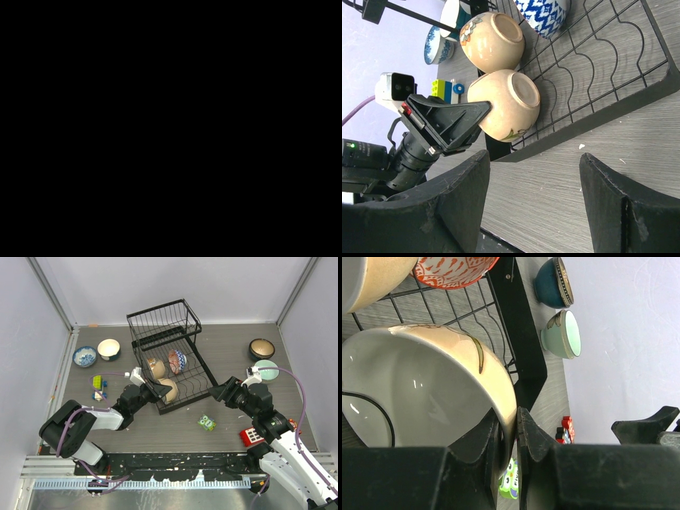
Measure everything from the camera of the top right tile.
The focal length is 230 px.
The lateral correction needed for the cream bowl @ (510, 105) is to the left.
